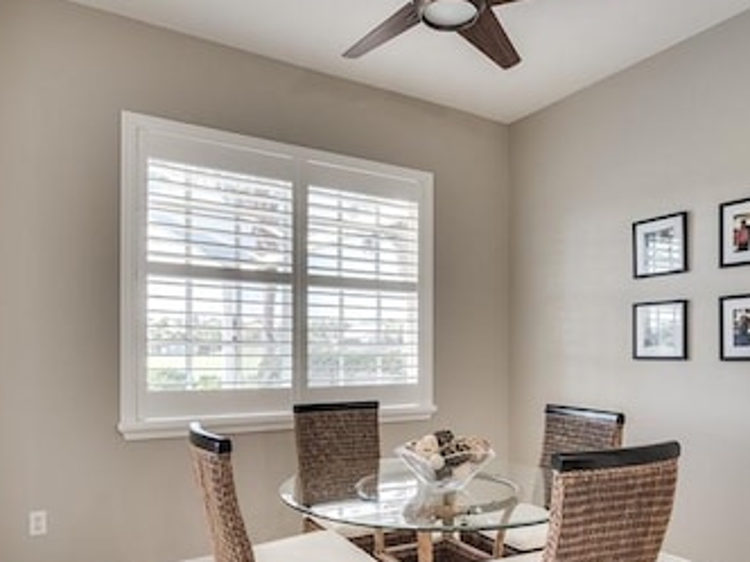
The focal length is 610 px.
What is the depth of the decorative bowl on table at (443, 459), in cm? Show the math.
Edge pixels: (394, 454), (492, 454)
True span ≈ 36.6 cm
Apparent span = 492 − 394 = 98 px
Depth = focal length × true span ÷ apparent span = 610 × 36.6 ÷ 98 = 227.8 cm
